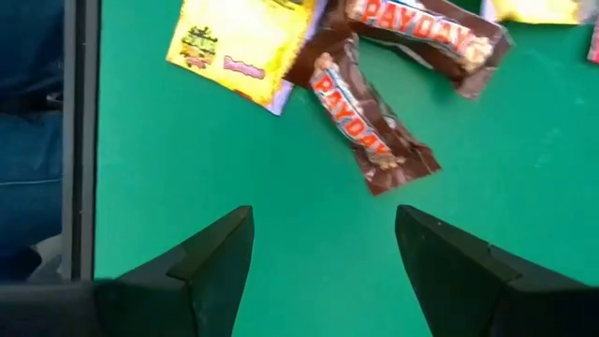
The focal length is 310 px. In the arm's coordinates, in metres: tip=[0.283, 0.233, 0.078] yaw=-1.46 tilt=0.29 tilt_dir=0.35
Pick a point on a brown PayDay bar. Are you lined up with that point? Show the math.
Brown PayDay bar: at (396, 159)
Spot straight below the gripper: (324, 188)
Error right in the image ≈ 0.040 m
Error up in the image ≈ 0.019 m
Image right, in the arm's axes = (cos(yaw), sin(yaw)) = (cos(-1.46), sin(-1.46)) = (0.111, -0.994)
Image up, in the arm's axes = (-sin(yaw), cos(yaw)) = (0.994, 0.111)
Move = error right · image right + error up · image up = 0.040 · (0.111, -0.994) + 0.019 · (0.994, 0.111) = (0.023, -0.038) m
Goal = tip + move = (0.283, 0.233) + (0.023, -0.038) = (0.306, 0.195) m
Distance to move = √(0.023² + (-0.038)²) = 0.044 m
Lined up (within 0.02 m)? 0.044 ≥ 0.02, so no
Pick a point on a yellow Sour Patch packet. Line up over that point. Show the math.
Yellow Sour Patch packet: at (238, 38)
Spot straight below the gripper: (324, 188)
Error right in the image ≈ -0.049 m
Error up in the image ≈ 0.086 m
Image right, in the arm's axes = (cos(yaw), sin(yaw)) = (cos(-1.46), sin(-1.46)) = (0.111, -0.994)
Image up, in the arm's axes = (-sin(yaw), cos(yaw)) = (0.994, 0.111)
Move = error right · image right + error up · image up = -0.049 · (0.111, -0.994) + 0.086 · (0.994, 0.111) = (0.080, 0.058) m
Goal = tip + move = (0.283, 0.233) + (0.080, 0.058) = (0.363, 0.291) m
Distance to move = √(0.080² + 0.058²) = 0.099 m
Lined up to begin with (within 0.02 m)? 0.099 ≥ 0.02, so no
